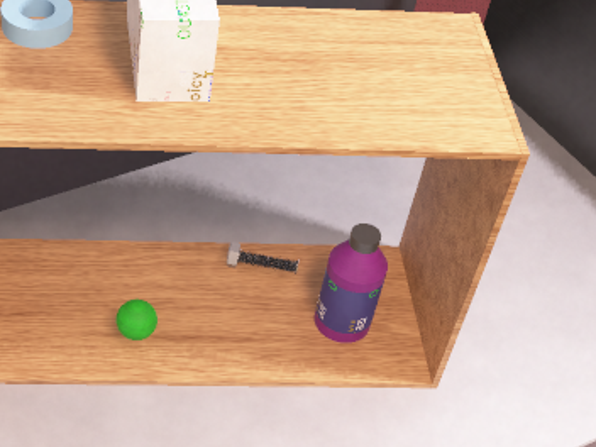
Prompt: How far does the camera sit from the bolt near 258,259?
Response: 4.2 ft

Prompt: What's the depth of the bottle near 351,286 in this frame?
Response: 3.9 ft

Prompt: what is distance of pixel 375,314 to the camera
Response: 4.2 ft

Prompt: In this picture, how far from the camera is pixel 154,295?
Response: 4.1 ft

Prompt: Please tell me whether pixel 110,24 or pixel 432,354 is farther from the camera.
Response: pixel 432,354

Prompt: which of pixel 325,114 and pixel 51,319 does the camera see from farther away
Response: pixel 51,319

